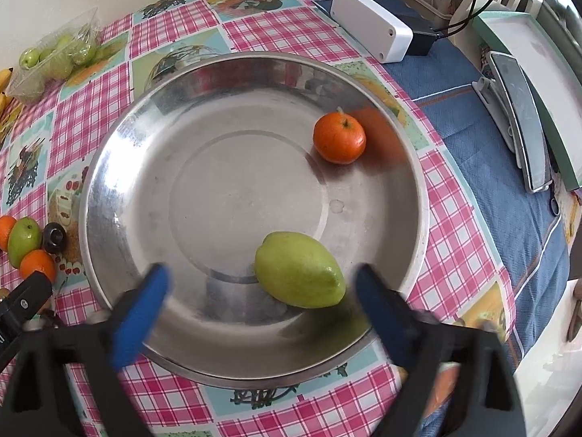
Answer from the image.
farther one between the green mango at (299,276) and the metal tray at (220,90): The metal tray.
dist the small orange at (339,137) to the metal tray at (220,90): 0.111 meters.
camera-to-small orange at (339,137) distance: 0.153 meters.
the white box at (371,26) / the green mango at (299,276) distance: 0.260 meters.
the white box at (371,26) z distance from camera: 0.200 meters.
